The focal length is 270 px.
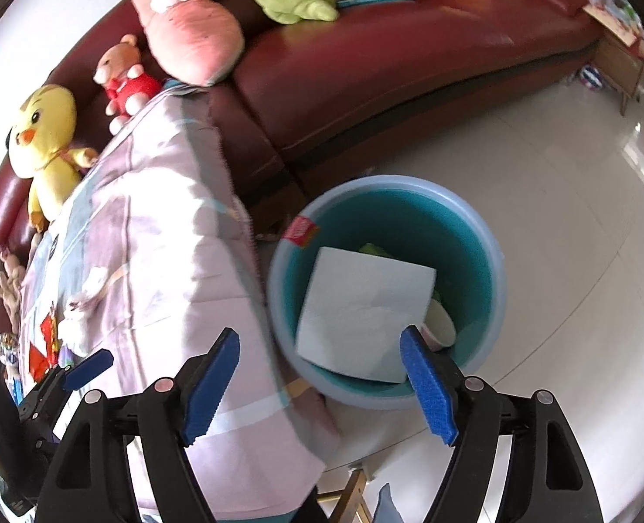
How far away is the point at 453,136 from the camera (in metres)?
0.760

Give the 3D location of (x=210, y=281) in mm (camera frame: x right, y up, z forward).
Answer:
(-98, -17, 222)

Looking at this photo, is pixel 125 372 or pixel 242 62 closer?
pixel 125 372

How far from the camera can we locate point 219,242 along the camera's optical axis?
0.246 m

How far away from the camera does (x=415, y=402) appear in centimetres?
19.8

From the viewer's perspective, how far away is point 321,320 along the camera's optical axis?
0.916 ft

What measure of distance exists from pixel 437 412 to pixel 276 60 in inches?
26.15

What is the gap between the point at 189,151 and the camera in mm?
294

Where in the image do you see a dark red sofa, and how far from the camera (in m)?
(390,61), 0.422 m

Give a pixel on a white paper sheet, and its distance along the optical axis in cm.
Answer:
[364, 309], 28.1 cm

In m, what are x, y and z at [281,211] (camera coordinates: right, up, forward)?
(-0.102, 0.128, 0.670)

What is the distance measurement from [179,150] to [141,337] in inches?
9.31

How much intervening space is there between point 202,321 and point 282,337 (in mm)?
79

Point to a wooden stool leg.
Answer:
(351, 501)

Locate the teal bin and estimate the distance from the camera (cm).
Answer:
(490, 261), 22.0 cm

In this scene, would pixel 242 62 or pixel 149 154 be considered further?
pixel 242 62

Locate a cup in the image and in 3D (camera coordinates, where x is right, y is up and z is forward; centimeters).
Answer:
[440,324], at (14.5, -7.7, 29.9)

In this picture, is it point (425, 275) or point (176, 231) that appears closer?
point (176, 231)

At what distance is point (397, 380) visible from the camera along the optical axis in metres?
0.269

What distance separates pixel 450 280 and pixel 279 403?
0.267m

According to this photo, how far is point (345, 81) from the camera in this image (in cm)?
43.3

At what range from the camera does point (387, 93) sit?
1.507ft
